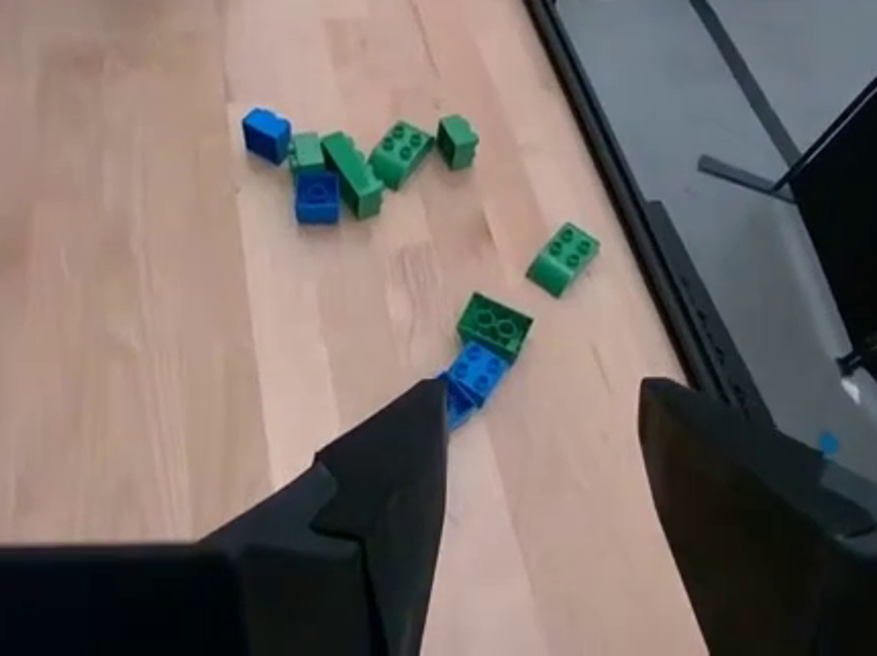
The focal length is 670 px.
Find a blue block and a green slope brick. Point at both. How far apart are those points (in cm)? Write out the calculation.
Blue block: pixel (268, 127), depth ~ 50.5 cm
Green slope brick: pixel (459, 139), depth ~ 53.4 cm
Gap across the image ~ 14.5 cm
Depth gap = 53.4 - 50.5 = 2.9 cm
Distance = sqrt(gap across the image**2 + depth gap**2) = sqrt(14.5**2 + 2.9**2) = 14.8 cm
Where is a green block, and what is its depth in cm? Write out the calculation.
Pixel: (568, 251)
Edges: (541, 285), (583, 233)
Size in pixels = sqrt((583 - 541)**2 + (285 - 233)**2) = 67 px
Real size ~ 5.5 cm
Depth = focal length * real size / size in pixels = 670 * 5.5 / 67 = 55.0 cm
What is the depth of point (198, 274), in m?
0.47
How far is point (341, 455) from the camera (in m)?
0.08
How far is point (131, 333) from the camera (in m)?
0.44
